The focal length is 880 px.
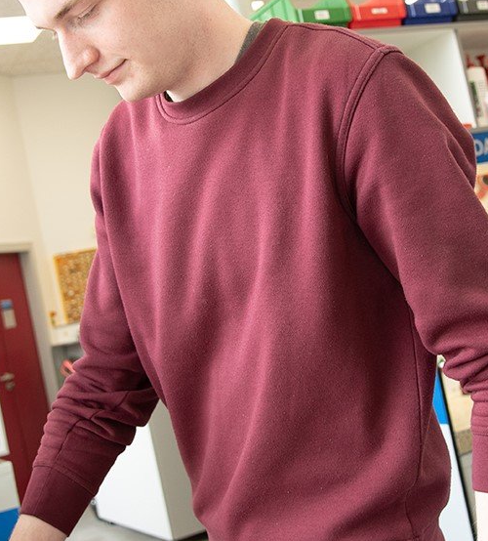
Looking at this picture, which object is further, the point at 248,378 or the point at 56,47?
the point at 56,47

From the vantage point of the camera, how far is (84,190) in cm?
819

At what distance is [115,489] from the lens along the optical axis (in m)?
5.69

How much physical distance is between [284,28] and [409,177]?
0.29m

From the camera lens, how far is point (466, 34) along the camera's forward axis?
3243 mm

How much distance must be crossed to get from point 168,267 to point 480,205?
14.5 inches

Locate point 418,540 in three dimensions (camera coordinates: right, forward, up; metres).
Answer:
(0.19, 0.95, -0.30)

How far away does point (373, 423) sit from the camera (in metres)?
0.95

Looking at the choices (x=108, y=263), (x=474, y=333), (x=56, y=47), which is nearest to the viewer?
(x=474, y=333)

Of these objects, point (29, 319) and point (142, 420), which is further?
point (29, 319)

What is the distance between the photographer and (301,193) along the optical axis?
958 mm

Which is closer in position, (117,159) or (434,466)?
(434,466)

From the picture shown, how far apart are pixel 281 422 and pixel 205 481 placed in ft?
0.57

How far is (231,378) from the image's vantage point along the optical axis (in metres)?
1.01

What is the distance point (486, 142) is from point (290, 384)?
2.22 meters

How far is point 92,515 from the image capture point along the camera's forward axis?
6565 mm

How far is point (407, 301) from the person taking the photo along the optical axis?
2.99ft

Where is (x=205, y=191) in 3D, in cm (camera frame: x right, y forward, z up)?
(-4, 103, 9)

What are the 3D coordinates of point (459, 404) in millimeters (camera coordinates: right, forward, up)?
(644, 2636, -403)

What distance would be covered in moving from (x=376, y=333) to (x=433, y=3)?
7.42 feet

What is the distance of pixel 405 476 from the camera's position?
93 centimetres

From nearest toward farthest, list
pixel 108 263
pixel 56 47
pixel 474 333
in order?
pixel 474 333 → pixel 108 263 → pixel 56 47

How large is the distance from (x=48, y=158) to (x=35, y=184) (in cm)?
26
